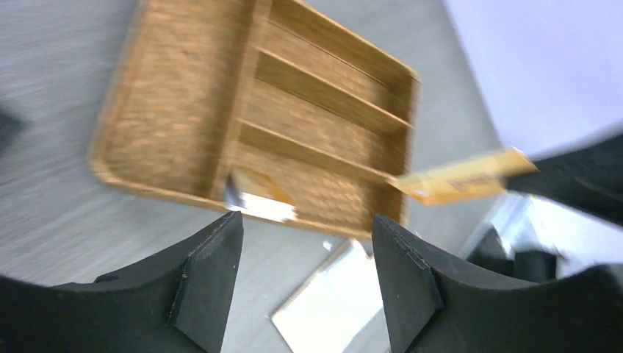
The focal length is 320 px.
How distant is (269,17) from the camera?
0.410 metres

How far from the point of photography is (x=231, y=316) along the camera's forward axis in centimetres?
34.9

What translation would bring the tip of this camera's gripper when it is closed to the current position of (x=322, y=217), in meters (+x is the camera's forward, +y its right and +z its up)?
(0.278, 0.018, -0.035)

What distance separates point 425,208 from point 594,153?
38.2cm

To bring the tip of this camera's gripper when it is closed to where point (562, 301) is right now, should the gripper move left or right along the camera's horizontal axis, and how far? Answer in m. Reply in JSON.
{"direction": "right", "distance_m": 0.036}

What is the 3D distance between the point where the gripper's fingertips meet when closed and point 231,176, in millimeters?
196

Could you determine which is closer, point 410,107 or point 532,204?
point 410,107

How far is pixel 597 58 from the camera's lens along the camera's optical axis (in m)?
0.544

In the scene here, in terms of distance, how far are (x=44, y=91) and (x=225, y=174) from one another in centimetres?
17.4

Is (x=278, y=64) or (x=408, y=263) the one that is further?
(x=278, y=64)

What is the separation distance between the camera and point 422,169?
0.551 meters

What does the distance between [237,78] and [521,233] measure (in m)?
0.698

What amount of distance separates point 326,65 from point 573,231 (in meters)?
0.711

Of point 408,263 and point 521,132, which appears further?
point 521,132

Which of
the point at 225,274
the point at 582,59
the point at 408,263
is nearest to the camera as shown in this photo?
the point at 408,263

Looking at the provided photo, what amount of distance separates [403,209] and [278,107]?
21.6 cm

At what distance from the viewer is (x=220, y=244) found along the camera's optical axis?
112 millimetres

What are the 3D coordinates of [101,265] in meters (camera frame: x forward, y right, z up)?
(0.289, -0.193, -0.081)

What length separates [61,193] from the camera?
0.913 feet

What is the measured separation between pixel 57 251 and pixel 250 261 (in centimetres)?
18.0

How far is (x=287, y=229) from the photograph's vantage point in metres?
0.397

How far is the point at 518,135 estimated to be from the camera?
0.702 m

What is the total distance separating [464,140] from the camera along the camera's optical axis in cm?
63.1

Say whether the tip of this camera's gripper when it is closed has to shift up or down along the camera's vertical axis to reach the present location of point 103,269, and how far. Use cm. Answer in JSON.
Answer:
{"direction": "down", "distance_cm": 6.7}

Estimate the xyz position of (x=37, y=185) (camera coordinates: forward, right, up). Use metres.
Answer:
(0.270, -0.236, -0.007)

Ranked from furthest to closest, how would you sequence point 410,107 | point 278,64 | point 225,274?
point 410,107
point 278,64
point 225,274

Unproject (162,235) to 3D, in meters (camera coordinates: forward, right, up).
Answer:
(0.319, -0.150, -0.059)
